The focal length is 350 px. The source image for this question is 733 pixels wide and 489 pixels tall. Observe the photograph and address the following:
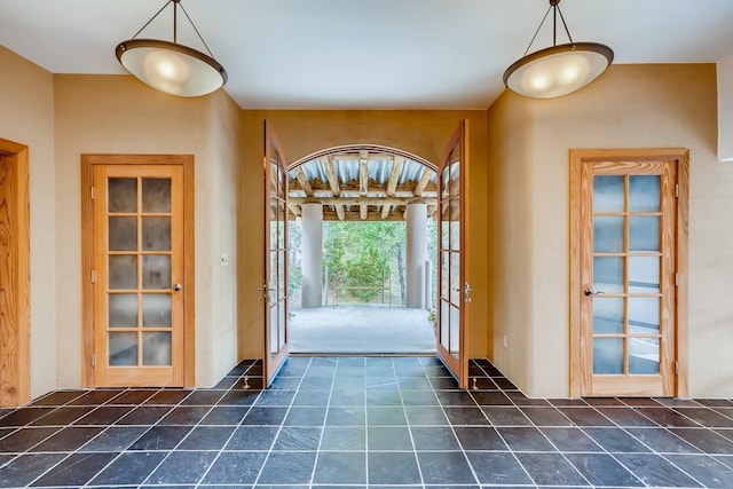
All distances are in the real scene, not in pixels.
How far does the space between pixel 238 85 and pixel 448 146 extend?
6.97 feet

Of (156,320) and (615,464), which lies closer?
(615,464)

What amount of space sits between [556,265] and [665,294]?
962 mm

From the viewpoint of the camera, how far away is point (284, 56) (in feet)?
9.12

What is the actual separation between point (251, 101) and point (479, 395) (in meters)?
3.64

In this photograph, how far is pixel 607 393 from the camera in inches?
115

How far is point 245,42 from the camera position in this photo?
8.50ft

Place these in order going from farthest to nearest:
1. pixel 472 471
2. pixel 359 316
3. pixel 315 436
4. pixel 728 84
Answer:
pixel 359 316 → pixel 728 84 → pixel 315 436 → pixel 472 471

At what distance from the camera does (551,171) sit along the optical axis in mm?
2930

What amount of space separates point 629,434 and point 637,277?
128 cm

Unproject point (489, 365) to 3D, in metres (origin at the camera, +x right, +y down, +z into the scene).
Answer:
(1.31, 1.30, 3.68)

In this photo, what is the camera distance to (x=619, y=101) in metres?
2.93

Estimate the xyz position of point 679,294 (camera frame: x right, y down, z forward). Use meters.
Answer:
(2.63, 0.42, 2.90)

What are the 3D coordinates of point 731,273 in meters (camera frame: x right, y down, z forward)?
(3.05, 0.24, 2.89)

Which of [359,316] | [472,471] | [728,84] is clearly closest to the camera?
[472,471]

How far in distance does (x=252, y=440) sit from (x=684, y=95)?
434cm

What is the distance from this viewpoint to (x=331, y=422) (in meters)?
2.52

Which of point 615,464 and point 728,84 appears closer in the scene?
point 615,464

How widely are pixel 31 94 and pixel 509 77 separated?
378cm

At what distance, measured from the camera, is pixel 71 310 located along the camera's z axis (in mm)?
3088

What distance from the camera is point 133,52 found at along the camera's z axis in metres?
1.94

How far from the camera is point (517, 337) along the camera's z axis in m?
3.17

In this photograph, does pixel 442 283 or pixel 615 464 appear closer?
pixel 615 464
